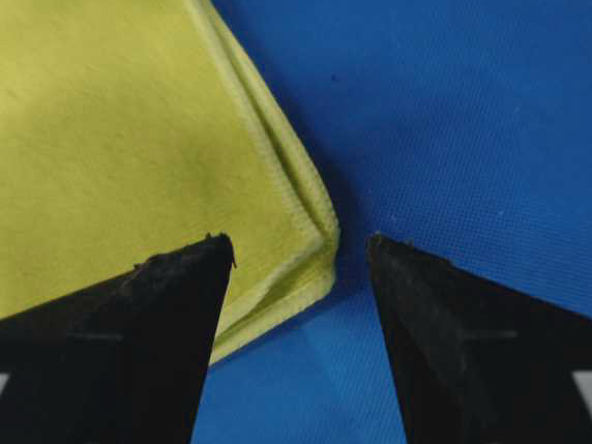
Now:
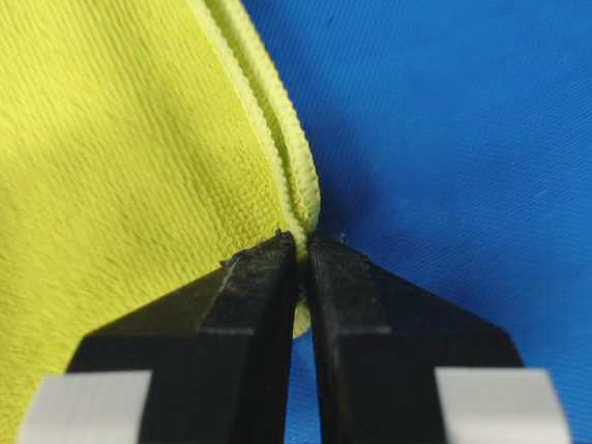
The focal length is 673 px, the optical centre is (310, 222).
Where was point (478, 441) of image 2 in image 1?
on the gripper
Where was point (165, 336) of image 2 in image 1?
on the gripper
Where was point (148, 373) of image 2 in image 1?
on the gripper
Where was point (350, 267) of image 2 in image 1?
on the gripper
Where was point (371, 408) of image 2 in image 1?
on the gripper
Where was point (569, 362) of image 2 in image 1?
hidden
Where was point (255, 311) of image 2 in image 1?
on the gripper
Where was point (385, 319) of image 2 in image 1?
on the gripper
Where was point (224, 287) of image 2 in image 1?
on the gripper
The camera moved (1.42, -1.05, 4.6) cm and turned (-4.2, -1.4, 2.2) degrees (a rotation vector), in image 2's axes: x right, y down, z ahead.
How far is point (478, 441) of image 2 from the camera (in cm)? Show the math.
Same point in image 1: it moves with the camera, so can't triangulate
Depth by eye ≈ 7.7 cm
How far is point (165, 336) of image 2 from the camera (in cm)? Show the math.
Same point in image 1: it moves with the camera, so can't triangulate
Depth by eye ≈ 8.5 cm
